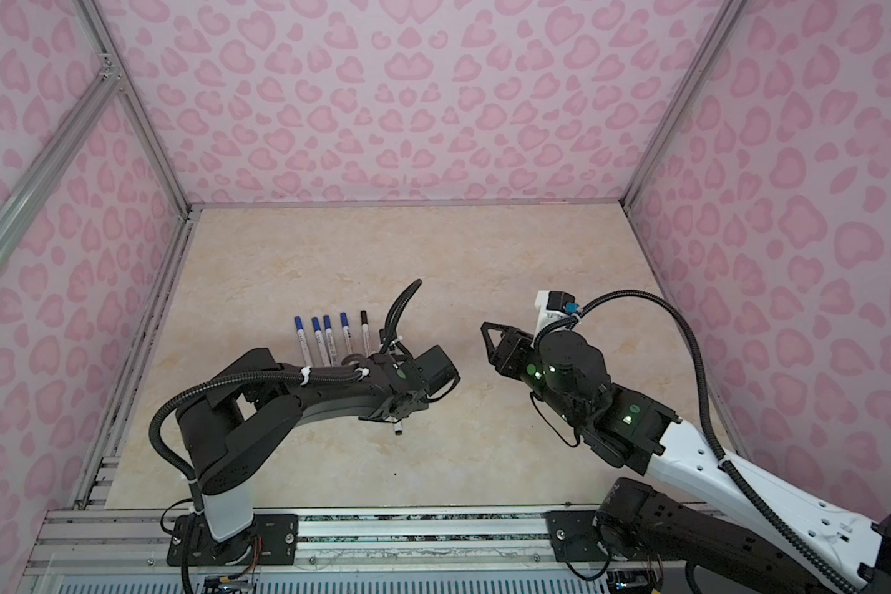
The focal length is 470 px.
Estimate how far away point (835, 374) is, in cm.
72.2
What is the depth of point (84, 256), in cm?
89.3
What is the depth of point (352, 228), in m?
1.188
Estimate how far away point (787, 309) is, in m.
0.800
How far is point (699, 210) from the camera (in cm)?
101.1
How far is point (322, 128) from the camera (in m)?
1.095
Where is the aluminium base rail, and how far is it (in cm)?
(430, 536), 76.3 cm
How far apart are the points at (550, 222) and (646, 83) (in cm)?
37.6
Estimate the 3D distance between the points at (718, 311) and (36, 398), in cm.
128.4
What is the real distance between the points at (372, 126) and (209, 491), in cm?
82.7
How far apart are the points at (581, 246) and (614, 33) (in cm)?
47.9
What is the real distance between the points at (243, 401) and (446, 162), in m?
0.819
